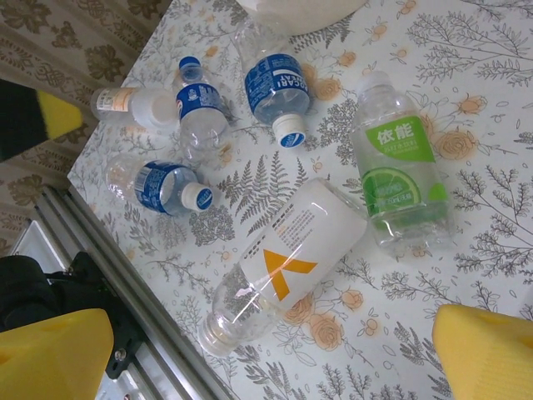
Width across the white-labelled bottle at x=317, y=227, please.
6.2 cm
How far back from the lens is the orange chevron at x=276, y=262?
26.2 cm
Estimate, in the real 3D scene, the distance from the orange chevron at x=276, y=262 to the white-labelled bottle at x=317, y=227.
4.4 cm
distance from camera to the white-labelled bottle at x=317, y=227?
25.4 cm
